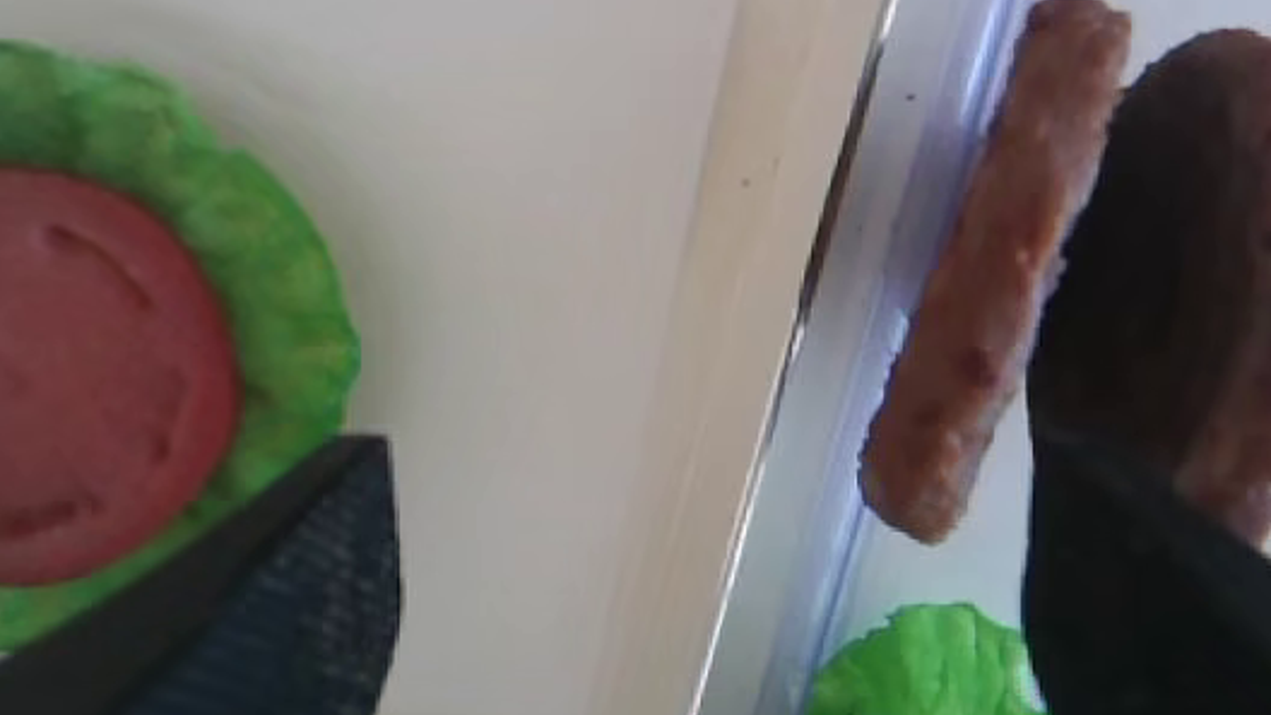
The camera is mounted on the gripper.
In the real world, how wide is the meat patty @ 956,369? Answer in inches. 0.5 in
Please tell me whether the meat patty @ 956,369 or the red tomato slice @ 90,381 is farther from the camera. the red tomato slice
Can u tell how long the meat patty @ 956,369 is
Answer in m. 0.080 m
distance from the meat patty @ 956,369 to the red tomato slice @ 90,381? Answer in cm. 15.9 cm
